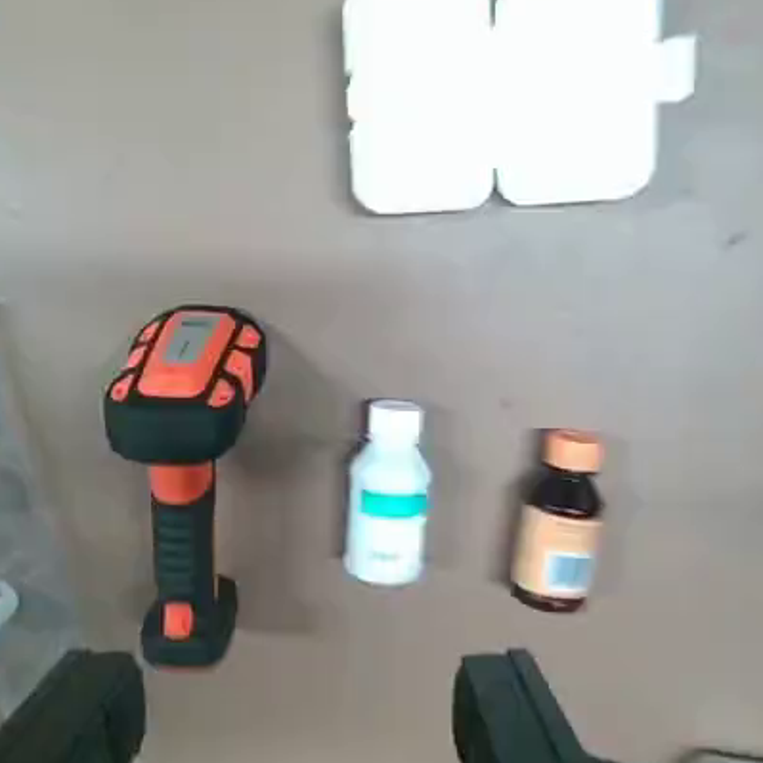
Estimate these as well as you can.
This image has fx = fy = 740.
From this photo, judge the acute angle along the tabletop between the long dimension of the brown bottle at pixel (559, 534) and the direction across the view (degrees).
84°
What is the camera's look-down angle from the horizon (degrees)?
79°
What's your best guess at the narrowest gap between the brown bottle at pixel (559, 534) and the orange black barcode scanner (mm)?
156 mm
